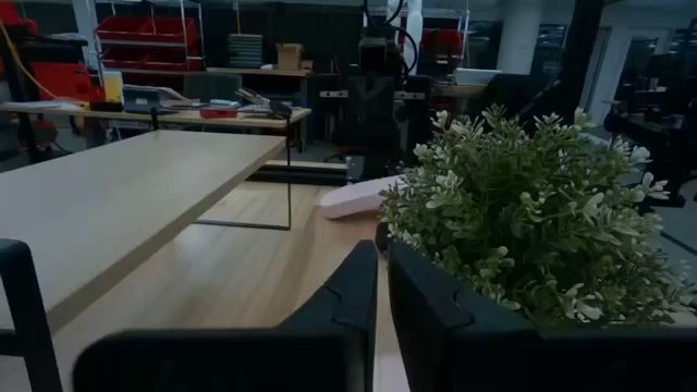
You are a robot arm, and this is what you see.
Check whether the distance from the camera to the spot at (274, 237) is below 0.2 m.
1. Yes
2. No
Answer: 2
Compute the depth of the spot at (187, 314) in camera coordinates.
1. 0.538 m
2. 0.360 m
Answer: 2
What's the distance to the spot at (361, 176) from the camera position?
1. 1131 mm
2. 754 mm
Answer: 2
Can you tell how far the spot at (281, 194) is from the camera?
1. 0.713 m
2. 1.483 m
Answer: 1
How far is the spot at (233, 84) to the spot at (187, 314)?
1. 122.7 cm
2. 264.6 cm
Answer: 2
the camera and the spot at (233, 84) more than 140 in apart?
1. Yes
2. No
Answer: 2
